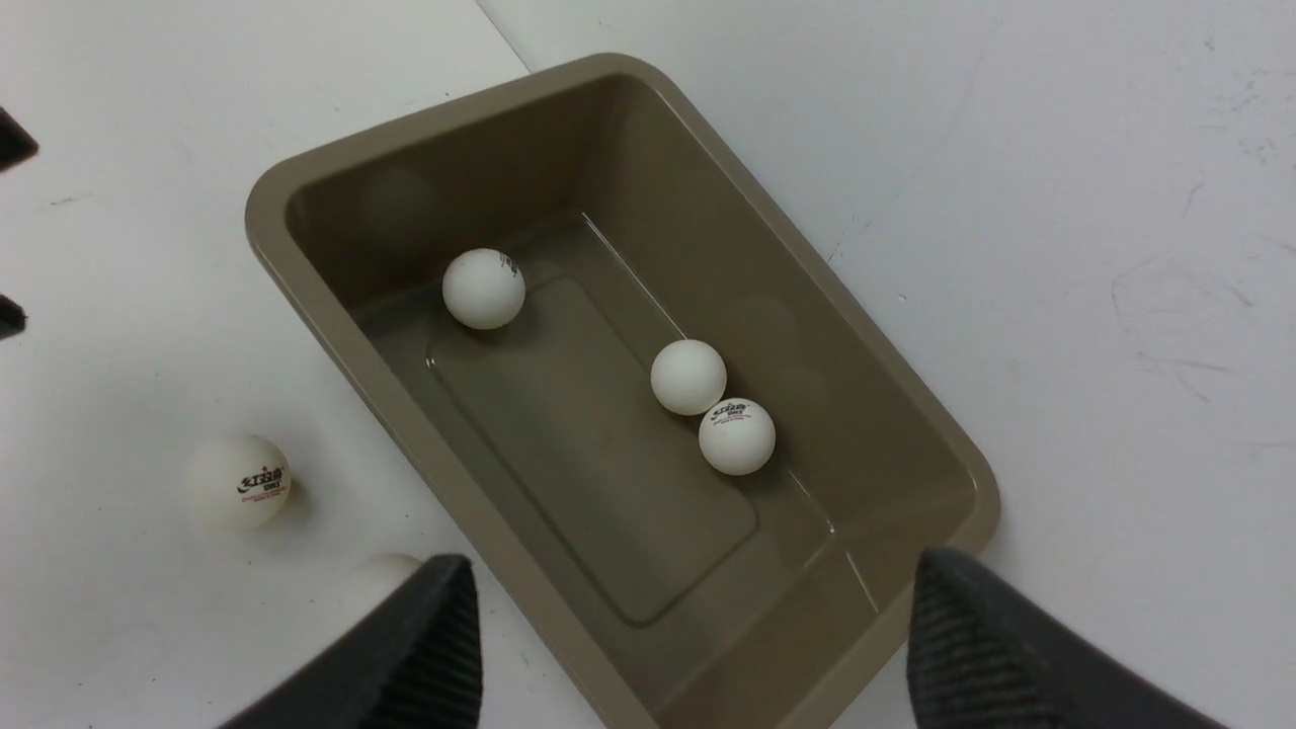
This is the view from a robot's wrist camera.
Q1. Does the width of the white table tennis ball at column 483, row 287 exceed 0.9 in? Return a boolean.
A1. True

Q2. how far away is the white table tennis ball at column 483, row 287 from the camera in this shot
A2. It's 44.3 cm away.

